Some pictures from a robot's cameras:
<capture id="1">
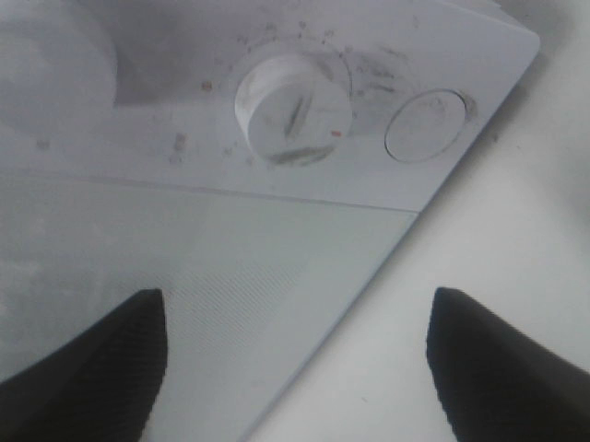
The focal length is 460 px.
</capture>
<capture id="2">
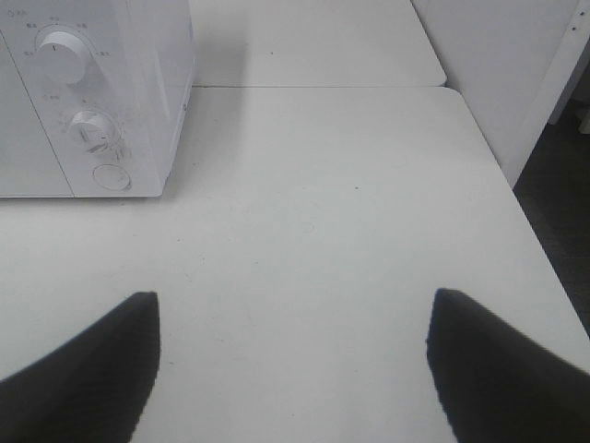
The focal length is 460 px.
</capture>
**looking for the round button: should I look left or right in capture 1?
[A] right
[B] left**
A

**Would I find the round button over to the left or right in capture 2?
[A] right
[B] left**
B

